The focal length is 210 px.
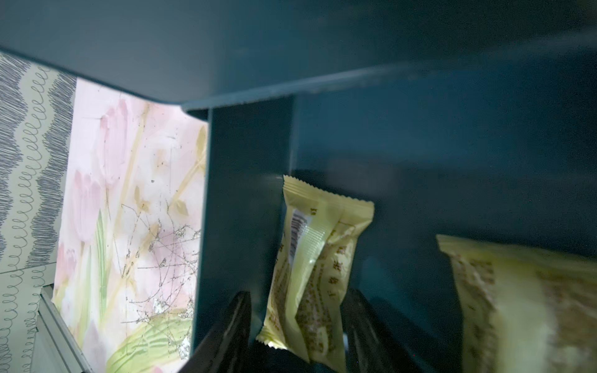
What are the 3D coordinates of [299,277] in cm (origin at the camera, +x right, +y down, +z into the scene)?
(0.2, 3.8, 9.2)

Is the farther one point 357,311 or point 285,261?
point 285,261

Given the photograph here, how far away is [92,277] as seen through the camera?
0.278 meters

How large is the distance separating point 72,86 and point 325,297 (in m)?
0.527

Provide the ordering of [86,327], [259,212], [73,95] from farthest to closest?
[73,95] → [86,327] → [259,212]

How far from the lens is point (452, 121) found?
0.303ft

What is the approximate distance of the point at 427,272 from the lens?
95 mm

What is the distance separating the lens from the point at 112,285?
25.1cm

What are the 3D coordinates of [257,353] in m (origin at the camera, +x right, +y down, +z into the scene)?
(-0.022, 0.094, 0.123)

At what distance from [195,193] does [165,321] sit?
4.64 inches

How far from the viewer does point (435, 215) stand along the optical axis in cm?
9.5

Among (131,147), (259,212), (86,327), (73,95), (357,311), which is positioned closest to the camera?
(357,311)

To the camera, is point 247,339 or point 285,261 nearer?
point 247,339

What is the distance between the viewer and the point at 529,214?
80mm

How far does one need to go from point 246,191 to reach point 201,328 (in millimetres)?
55

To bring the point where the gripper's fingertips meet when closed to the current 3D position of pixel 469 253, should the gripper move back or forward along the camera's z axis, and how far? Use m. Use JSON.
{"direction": "back", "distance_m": 0.024}

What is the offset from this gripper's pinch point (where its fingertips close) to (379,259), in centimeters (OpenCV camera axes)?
(4.2, -1.5, 1.0)

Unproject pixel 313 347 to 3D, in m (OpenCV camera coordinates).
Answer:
(0.008, 0.069, 0.094)

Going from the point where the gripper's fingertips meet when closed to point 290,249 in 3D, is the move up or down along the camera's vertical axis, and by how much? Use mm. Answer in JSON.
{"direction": "up", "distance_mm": 19}

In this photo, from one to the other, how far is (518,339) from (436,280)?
3.2 cm

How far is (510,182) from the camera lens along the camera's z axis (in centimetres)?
8.3

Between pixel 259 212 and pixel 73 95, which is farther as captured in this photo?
pixel 73 95

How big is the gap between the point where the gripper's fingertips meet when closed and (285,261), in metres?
0.021

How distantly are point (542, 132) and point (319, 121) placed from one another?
92 millimetres

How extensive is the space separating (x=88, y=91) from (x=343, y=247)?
1.392ft

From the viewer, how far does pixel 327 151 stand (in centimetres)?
12.0

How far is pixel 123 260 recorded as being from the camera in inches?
9.40
